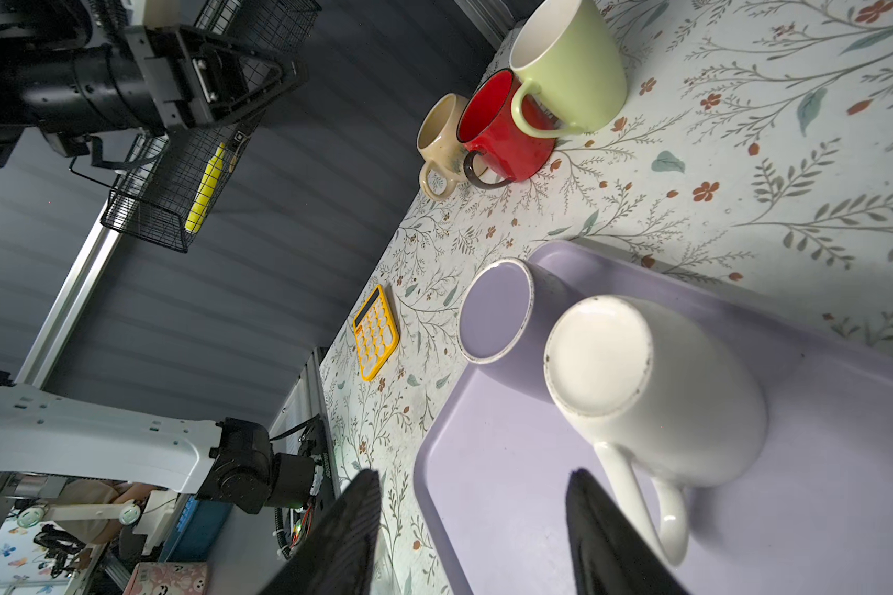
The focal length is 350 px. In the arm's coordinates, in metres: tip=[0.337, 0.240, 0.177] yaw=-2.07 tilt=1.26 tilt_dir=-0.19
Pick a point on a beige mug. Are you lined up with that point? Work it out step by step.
Beige mug: pixel (437, 144)
Where the gripper would land, going straight down: (672, 528)
Error right in the picture ≈ -0.133 m
Error up in the picture ≈ 0.402 m
Picture right, in the arm's axes = (cos(yaw), sin(yaw)) = (cos(-2.07), sin(-2.07)) = (-0.479, -0.878)
Picture up, in the arm's axes = (-sin(yaw), cos(yaw)) = (0.878, -0.479)
Move = error right × picture right + error up × picture up = -0.133 × (-0.479, -0.878) + 0.402 × (0.878, -0.479) = (0.417, -0.076) m
Target = tip + move = (0.337, 0.240) + (0.417, -0.076) = (0.754, 0.164) m
Length of the move = √(0.417² + (-0.076)²) = 0.424 m
Lined up (within 0.02 m)? 0.424 ≥ 0.02, so no
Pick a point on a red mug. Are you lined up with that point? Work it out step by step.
Red mug: pixel (514, 153)
Where the gripper would land, going straight down: (672, 528)
Error right in the picture ≈ -0.045 m
Error up in the picture ≈ 0.333 m
Picture right, in the arm's axes = (cos(yaw), sin(yaw)) = (cos(-2.07), sin(-2.07)) = (-0.479, -0.878)
Picture up, in the arm's axes = (-sin(yaw), cos(yaw)) = (0.878, -0.479)
Move = error right × picture right + error up × picture up = -0.045 × (-0.479, -0.878) + 0.333 × (0.878, -0.479) = (0.314, -0.120) m
Target = tip + move = (0.337, 0.240) + (0.314, -0.120) = (0.651, 0.120) m
Length of the move = √(0.314² + (-0.120)²) = 0.336 m
Lined up (within 0.02 m)? 0.336 ≥ 0.02, so no
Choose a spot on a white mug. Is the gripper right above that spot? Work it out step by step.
White mug: pixel (650, 386)
Where the gripper would land, going straight down: (672, 528)
Error right in the picture ≈ 0.034 m, after correcting for the viewing angle (in raw pixels, the point is left of the landing spot)
Error up in the picture ≈ 0.036 m
Picture right, in the arm's axes = (cos(yaw), sin(yaw)) = (cos(-2.07), sin(-2.07)) = (-0.479, -0.878)
Picture up, in the arm's axes = (-sin(yaw), cos(yaw)) = (0.878, -0.479)
Move = error right × picture right + error up × picture up = 0.034 × (-0.479, -0.878) + 0.036 × (0.878, -0.479) = (0.015, -0.047) m
Target = tip + move = (0.337, 0.240) + (0.015, -0.047) = (0.352, 0.193) m
Length of the move = √(0.015² + (-0.047)²) = 0.049 m
Lined up (within 0.02 m)? 0.049 ≥ 0.02, so no
